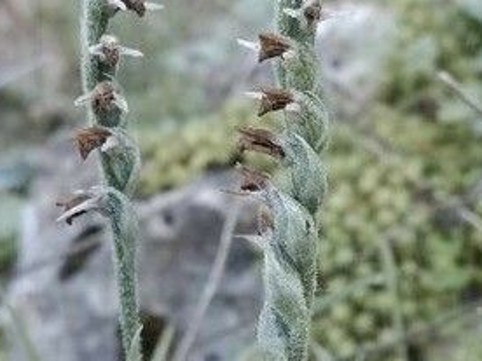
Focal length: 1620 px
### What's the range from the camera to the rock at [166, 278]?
48.0 cm

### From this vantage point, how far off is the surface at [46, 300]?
49.4 cm

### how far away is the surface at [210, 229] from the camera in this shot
48.1 cm

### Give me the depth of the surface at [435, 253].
44.7 cm

